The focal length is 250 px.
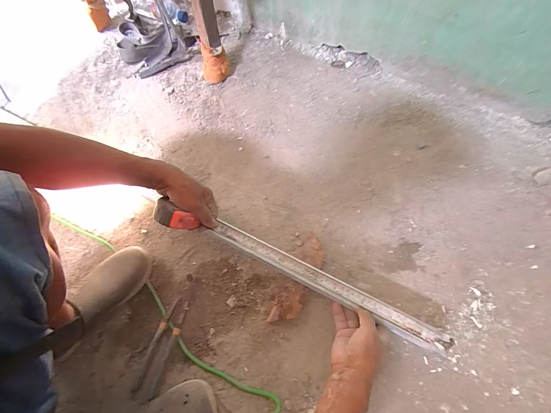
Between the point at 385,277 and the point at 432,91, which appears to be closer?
the point at 385,277

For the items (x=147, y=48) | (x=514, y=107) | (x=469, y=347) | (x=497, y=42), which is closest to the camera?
(x=469, y=347)

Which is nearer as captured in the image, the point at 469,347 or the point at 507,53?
the point at 469,347

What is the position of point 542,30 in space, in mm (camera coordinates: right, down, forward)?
(514, -339, 482)

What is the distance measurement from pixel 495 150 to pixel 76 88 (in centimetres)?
117.4

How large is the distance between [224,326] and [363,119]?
0.608 m

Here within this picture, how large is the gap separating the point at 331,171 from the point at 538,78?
482 mm

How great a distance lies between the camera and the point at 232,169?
0.631 metres

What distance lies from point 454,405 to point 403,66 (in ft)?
2.516

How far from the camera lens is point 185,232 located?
0.574m

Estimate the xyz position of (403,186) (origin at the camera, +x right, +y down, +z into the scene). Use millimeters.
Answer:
(309, -48, 603)

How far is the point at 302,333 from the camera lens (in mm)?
492

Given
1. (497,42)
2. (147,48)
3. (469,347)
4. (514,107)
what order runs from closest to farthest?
1. (469,347)
2. (497,42)
3. (514,107)
4. (147,48)

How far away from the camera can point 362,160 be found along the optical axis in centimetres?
63.2

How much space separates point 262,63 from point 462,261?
0.741 metres

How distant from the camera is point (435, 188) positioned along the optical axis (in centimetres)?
59.6

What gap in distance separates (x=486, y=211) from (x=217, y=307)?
63.2cm

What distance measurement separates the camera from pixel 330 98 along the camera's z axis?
69.8 cm

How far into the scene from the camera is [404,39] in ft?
2.042

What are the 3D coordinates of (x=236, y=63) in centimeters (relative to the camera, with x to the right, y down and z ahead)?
(-11.9, -43.7, 76.6)

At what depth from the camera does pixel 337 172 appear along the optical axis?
62.6 centimetres

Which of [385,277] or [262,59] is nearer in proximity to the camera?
[385,277]

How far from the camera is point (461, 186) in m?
0.594
